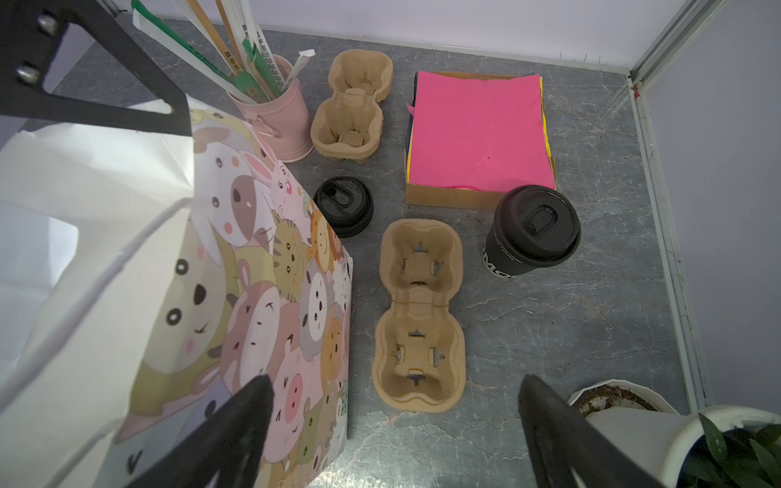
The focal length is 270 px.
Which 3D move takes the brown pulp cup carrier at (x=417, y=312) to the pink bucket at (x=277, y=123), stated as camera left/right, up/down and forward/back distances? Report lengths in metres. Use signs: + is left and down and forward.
(+0.196, -0.237, +0.058)
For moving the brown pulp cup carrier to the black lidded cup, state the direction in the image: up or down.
up
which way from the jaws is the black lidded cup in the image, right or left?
right
